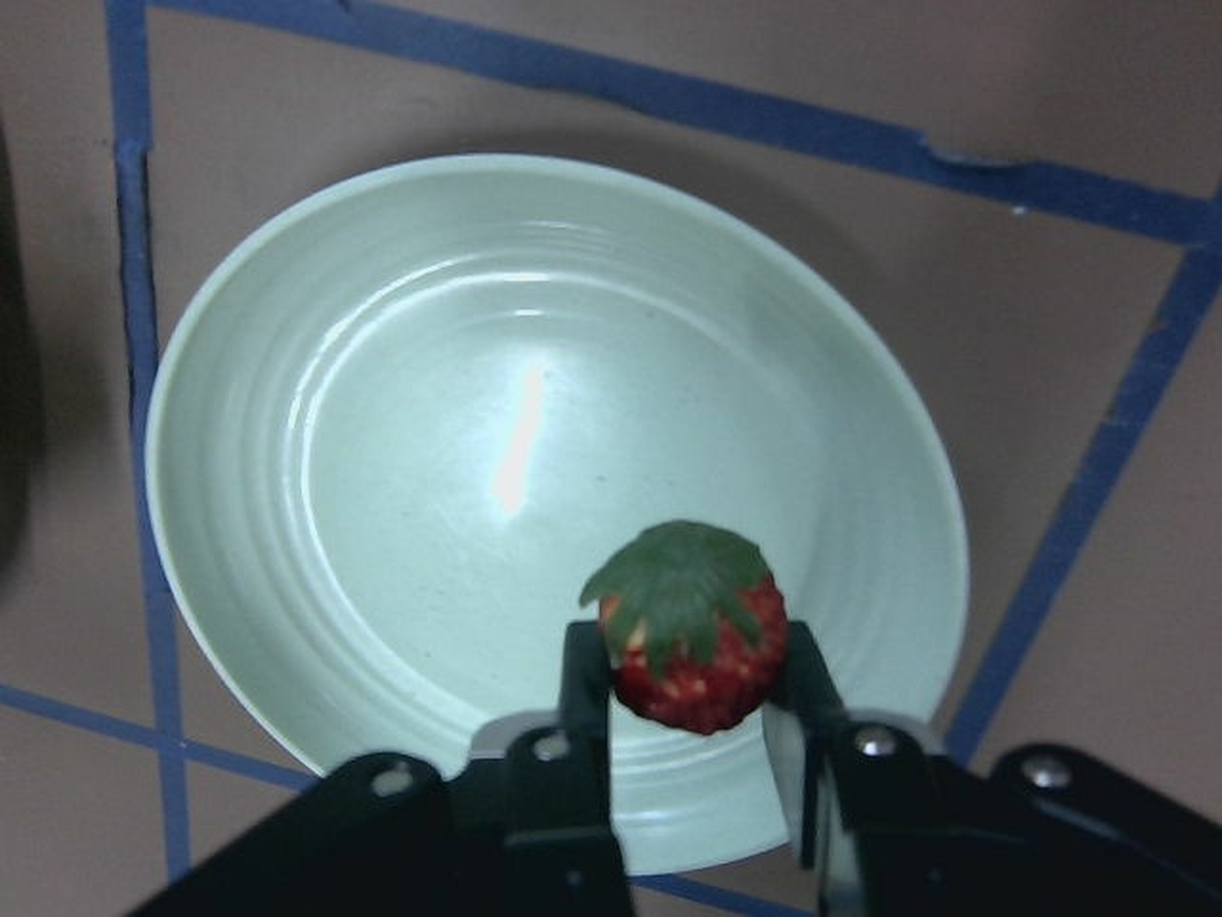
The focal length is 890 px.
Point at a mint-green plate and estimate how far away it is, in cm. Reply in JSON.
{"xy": [422, 478], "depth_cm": 22.8}
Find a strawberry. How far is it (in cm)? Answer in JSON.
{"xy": [686, 627], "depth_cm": 12.7}
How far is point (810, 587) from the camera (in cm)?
22.1
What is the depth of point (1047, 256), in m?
0.187
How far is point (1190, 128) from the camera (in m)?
0.172
